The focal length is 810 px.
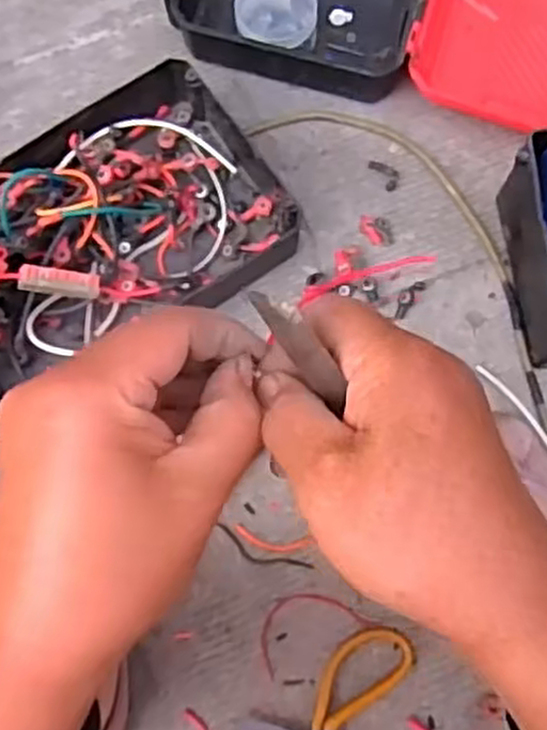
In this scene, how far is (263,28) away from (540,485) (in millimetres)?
533

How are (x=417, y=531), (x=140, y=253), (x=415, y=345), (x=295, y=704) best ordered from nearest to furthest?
(x=417, y=531)
(x=415, y=345)
(x=295, y=704)
(x=140, y=253)

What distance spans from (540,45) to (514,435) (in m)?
0.44

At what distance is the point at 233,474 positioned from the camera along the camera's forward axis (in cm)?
26.7

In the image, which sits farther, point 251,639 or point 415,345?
point 251,639

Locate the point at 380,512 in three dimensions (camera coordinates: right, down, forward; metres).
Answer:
(0.031, 0.042, 0.235)

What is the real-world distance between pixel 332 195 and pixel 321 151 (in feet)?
0.17

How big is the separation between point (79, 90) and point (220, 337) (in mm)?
659

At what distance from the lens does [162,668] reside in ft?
2.38

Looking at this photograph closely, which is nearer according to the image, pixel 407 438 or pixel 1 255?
pixel 407 438

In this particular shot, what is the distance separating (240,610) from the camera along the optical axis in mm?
728

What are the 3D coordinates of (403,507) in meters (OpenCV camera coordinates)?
(0.037, 0.041, 0.234)

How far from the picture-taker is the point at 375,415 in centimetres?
24.7

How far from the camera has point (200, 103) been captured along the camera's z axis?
792 millimetres

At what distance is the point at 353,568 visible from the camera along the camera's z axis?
24.2cm

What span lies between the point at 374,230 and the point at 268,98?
0.19 metres

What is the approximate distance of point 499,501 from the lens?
235 millimetres

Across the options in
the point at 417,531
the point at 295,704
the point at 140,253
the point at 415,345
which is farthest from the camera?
the point at 140,253

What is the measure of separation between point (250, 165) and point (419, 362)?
578mm

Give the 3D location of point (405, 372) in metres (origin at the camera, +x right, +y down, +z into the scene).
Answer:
(0.041, 0.002, 0.251)

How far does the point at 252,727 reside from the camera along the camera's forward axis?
710 millimetres

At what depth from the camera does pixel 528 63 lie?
84.0cm

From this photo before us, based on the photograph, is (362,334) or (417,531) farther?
(362,334)
